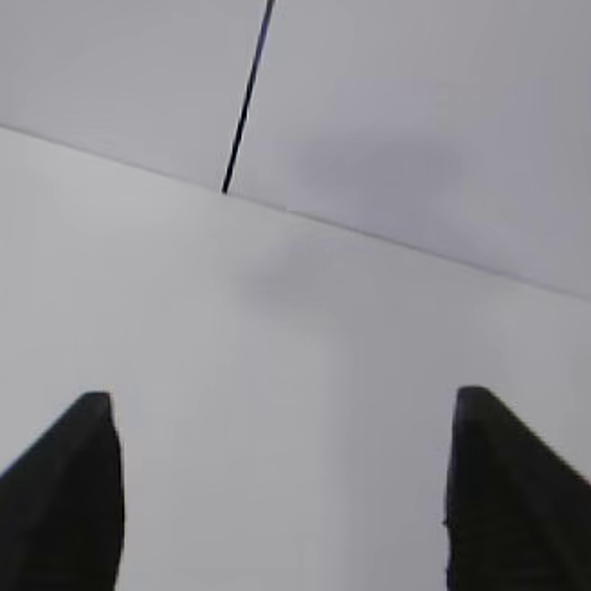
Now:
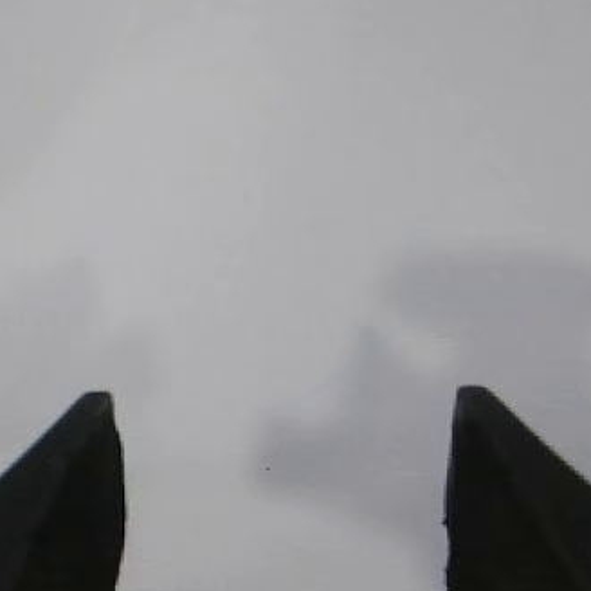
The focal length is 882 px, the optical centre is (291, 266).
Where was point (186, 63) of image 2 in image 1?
hidden
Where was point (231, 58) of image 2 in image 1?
hidden
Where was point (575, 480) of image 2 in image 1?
on the gripper
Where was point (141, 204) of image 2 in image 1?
out of view
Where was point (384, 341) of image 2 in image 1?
out of view
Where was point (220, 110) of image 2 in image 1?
out of view
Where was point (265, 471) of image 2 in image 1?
out of view
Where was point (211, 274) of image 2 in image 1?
out of view
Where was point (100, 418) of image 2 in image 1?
on the gripper
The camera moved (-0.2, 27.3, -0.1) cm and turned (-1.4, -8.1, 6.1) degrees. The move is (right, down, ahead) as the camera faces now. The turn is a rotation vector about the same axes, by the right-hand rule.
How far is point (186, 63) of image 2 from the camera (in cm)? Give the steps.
Same point in image 1: hidden, so can't triangulate
Depth: about 48.5 cm
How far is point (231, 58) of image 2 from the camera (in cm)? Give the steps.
Same point in image 1: hidden, so can't triangulate
Depth: about 48.8 cm
